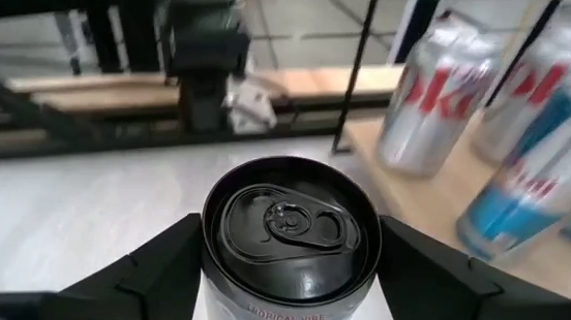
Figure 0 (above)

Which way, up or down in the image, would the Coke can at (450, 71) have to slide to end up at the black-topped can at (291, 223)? down
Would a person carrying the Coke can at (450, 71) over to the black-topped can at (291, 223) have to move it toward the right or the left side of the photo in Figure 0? left
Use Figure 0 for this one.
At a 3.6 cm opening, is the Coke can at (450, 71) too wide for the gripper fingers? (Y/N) Y
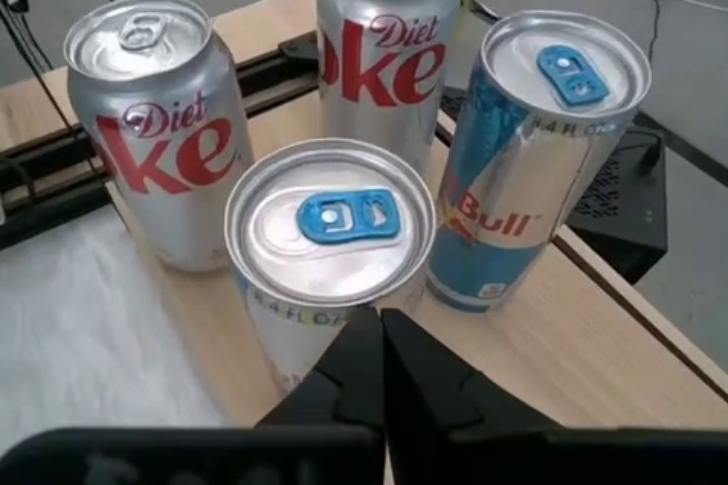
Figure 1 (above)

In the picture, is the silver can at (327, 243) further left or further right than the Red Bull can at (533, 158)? left
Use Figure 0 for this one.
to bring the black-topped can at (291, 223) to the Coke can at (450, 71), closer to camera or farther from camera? farther
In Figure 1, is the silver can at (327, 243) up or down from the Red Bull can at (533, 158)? down
